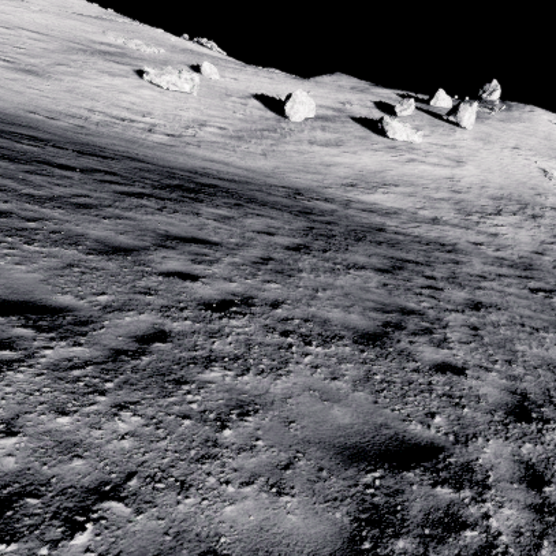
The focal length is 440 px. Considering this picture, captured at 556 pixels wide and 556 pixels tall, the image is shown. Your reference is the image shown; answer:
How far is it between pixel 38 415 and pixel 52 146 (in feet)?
41.0

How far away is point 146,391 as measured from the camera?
3.93m

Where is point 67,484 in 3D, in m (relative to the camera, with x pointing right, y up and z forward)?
(-1.33, -1.32, 2.86)

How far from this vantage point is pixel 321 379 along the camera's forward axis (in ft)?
15.8

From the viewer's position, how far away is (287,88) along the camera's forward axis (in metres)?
41.4

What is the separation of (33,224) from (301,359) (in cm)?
485

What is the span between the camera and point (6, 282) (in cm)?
518

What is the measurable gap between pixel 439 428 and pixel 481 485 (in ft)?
2.55

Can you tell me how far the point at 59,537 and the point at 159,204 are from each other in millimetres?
8729

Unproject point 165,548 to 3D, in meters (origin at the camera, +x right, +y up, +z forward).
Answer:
(-0.66, -1.60, 2.58)

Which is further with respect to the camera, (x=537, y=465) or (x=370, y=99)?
(x=370, y=99)

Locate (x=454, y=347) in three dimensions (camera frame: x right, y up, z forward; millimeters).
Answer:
(2811, -1110, 6696)

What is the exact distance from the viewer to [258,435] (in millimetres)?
3710

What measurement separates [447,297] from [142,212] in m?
6.75

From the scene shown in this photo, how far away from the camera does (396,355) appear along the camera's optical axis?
589 centimetres

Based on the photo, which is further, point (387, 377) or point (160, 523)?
point (387, 377)

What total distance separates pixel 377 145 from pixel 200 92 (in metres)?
13.6

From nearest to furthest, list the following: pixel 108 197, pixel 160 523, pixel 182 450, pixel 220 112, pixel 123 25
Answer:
pixel 160 523 < pixel 182 450 < pixel 108 197 < pixel 220 112 < pixel 123 25

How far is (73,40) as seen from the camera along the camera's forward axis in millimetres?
37171

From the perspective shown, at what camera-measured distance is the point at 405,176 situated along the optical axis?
26.2 meters

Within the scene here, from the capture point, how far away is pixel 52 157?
12.3 meters

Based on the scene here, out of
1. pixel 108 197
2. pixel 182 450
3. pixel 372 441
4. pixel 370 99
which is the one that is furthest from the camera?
pixel 370 99

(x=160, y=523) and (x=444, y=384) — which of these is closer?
(x=160, y=523)
